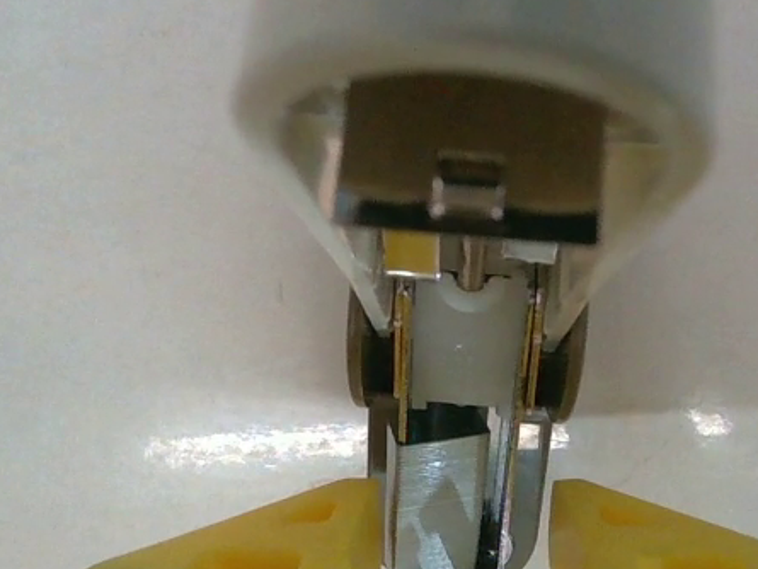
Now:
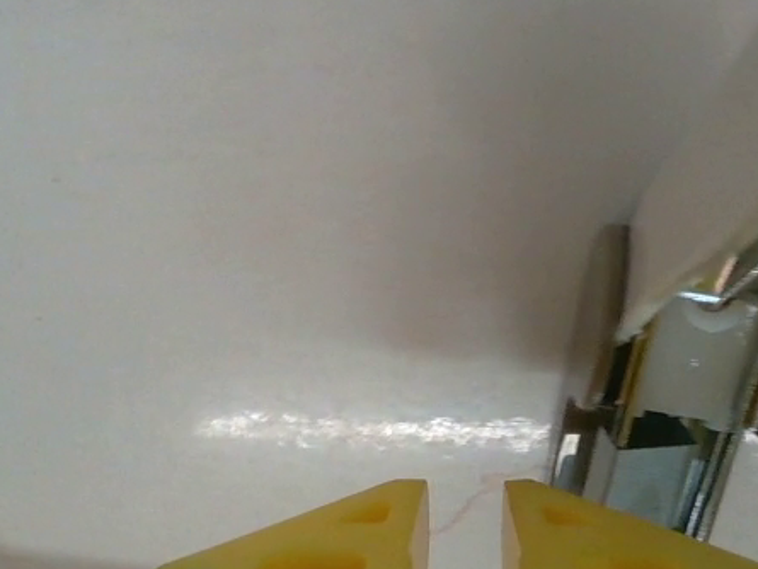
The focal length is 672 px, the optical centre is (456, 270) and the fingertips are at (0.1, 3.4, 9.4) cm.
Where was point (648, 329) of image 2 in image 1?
[400, 315]
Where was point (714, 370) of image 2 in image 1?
[483, 352]
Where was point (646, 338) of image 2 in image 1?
[403, 325]
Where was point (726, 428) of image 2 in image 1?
[510, 412]
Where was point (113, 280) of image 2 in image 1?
out of view
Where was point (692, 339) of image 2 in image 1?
[452, 322]
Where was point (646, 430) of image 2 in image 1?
[432, 422]
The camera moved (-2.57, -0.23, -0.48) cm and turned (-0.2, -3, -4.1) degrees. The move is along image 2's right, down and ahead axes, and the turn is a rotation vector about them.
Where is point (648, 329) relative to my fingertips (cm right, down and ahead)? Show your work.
In image 1: (400, 315)
Lens distortion: small
Corrected for the turn = (400, 315) rotated by (0.2, 3, 4.1) degrees = (432, 310)
Parallax in x = 432 - 648 = -216 px
Pixels from centre = 432 - 456 = -24 px
Depth = (focal length * move right - pixels from centre * move ahead) / parallax = (672 * (-2.57) - (-24) * (-0.48)) / (-216) = (-1727.04 - 11.52) / (-216) = -1738.56 / (-216) = 8.0 cm
Right of the camera = (x - centre x) * depth / focal length = (648 - 456) * 8.0 / 672 = 2.3 cm
Down from the camera = (y - centre y) * depth / focal length = (329 - 270) * 8.0 / 672 = 0.7 cm
From the fingertips = (right, down, depth) - fingertips = (2.3, 0.7, 8.0) - (0.1, 3.4, 9.4) = (2.2, -2.7, -1.4) cm
Between the fingers? no
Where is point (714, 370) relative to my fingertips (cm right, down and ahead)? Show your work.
In image 1: (483, 352)
Lens distortion: small
Corrected for the turn = (483, 352) rotated by (0.2, 3, 4.1) degrees = (512, 353)
Parallax in x = 512 - 714 = -202 px
Pixels from centre = 512 - 456 = 56 px
Depth = (focal length * move right - pixels from centre * move ahead) / parallax = (672 * (-2.57) - 56 * (-0.48)) / (-202) = (-1727.04 - (-26.88)) / (-202) = -1700.16 / (-202) = 8.4 cm
Right of the camera = (x - centre x) * depth / focal length = (714 - 456) * 8.4 / 672 = 3.2 cm
Down from the camera = (y - centre y) * depth / focal length = (370 - 270) * 8.4 / 672 = 1.2 cm
From the fingertips = (right, down, depth) - fingertips = (3.2, 1.2, 8.4) - (0.1, 3.4, 9.4) = (3.1, -2.2, -1.0) cm
Between the fingers? no
